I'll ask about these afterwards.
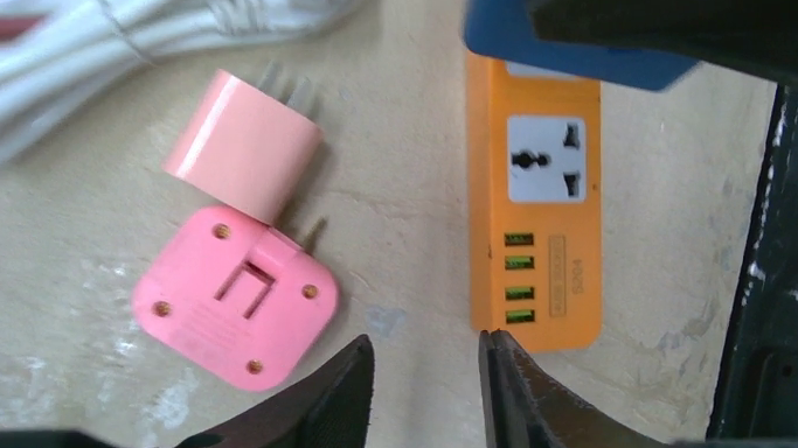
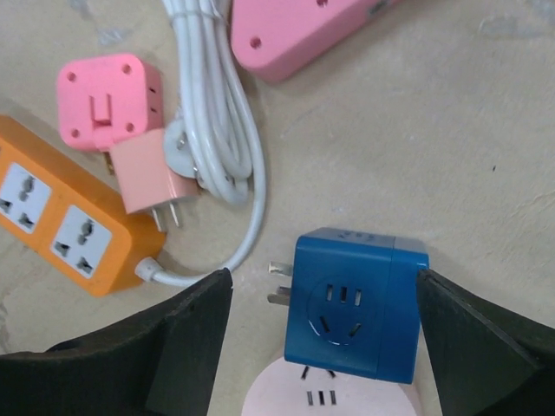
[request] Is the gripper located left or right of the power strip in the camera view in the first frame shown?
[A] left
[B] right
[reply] A
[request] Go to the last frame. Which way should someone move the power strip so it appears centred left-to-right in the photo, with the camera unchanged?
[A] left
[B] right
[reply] B
